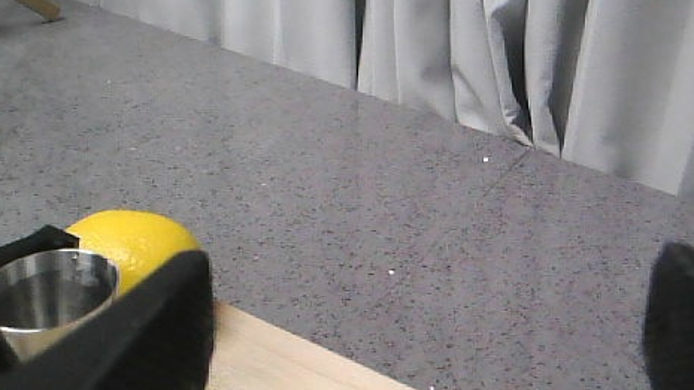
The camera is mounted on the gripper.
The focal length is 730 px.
In the pointing direction, the distance still to close between the jaws and the lemon at (139, 241) is 24 centimeters.
The side offset from the fingertips to the lemon at (139, 241) works out to 15 centimeters left.
